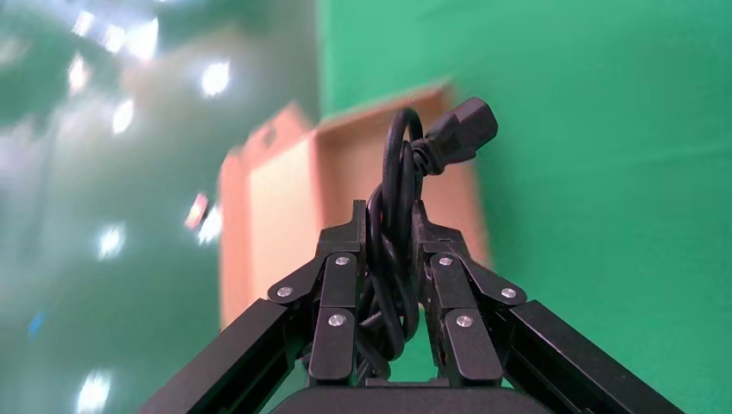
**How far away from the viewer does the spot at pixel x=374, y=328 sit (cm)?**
Around 15.4 centimeters.

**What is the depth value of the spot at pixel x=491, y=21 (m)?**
Around 0.429 meters.

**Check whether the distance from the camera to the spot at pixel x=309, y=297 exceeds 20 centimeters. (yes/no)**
No.

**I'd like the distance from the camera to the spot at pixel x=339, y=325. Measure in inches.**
Around 3.7 inches.

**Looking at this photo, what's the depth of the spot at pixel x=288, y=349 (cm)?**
Around 10.4 centimeters.

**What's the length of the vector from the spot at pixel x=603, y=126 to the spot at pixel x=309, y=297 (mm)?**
Around 378 millimeters.

